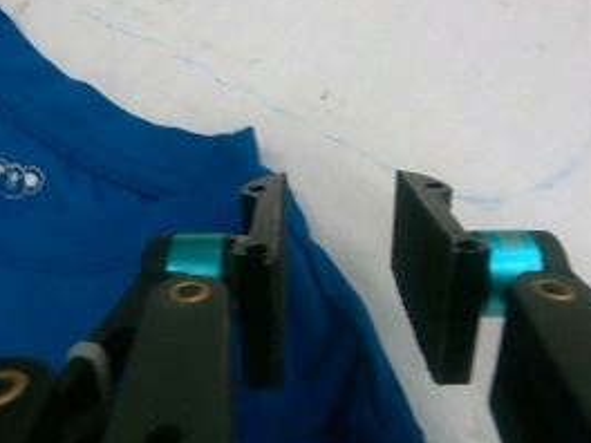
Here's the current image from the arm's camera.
Question: How far from the camera would you say the spot at pixel (249, 101) is? Tell me briefly.
Answer: Around 0.155 meters.

Question: Let me know the depth of the spot at pixel (189, 144). Answer in a sentence.
Answer: I'd estimate 0.144 meters.

Question: distance camera the spot at pixel (3, 133)
Tell me briefly.
Answer: Estimated at 0.149 meters.

Question: How far back from the lens is the spot at pixel (551, 121)? Tell me briefly.
Answer: Approximately 0.146 meters.

Question: Give the depth of the spot at pixel (104, 57) relative to the camera. Tell me briefly.
Answer: Roughly 0.168 meters.

Question: From the camera, how far is the spot at pixel (404, 126)? Tell me briefly.
Answer: About 0.148 meters.

Question: What's the distance from my viewpoint to the spot at pixel (502, 224)? Tell me briefly.
Answer: 0.132 meters, roughly.

